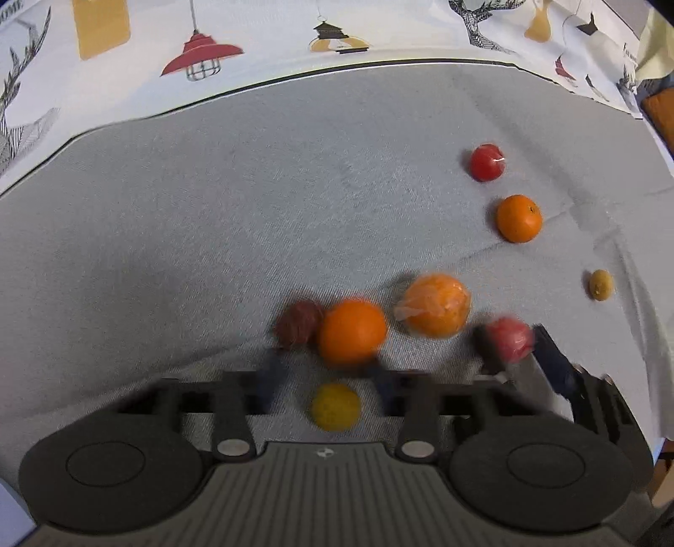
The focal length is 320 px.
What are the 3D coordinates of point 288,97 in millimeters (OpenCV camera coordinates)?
(-31, -145, 216)

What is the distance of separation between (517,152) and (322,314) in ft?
0.781

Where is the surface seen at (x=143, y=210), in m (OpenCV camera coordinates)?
(-0.119, -0.045, 0.173)

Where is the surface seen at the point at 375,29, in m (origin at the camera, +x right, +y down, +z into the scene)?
(0.053, -0.275, 0.258)

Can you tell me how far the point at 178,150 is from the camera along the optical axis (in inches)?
7.48

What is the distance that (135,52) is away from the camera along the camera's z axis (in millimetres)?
201

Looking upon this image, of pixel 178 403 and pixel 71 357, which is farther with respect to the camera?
pixel 71 357

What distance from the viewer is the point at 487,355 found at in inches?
6.42

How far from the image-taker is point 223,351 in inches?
6.18

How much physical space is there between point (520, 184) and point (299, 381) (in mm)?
234

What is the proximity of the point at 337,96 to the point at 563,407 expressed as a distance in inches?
11.79

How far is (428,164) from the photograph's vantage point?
213 millimetres

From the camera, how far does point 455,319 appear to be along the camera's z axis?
0.505 ft

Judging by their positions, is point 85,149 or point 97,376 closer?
point 97,376

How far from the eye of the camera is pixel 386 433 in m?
0.155

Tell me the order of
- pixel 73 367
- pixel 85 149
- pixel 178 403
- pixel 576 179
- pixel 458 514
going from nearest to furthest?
pixel 458 514 < pixel 178 403 < pixel 73 367 < pixel 85 149 < pixel 576 179

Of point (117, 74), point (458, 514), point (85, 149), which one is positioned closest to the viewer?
point (458, 514)

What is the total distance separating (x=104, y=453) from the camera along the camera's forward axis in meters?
0.047

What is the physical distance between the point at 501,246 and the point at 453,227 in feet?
0.137

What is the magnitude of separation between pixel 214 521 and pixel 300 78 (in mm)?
284

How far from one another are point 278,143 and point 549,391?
263 mm

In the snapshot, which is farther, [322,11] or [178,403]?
[322,11]

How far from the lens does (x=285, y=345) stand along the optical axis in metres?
0.159
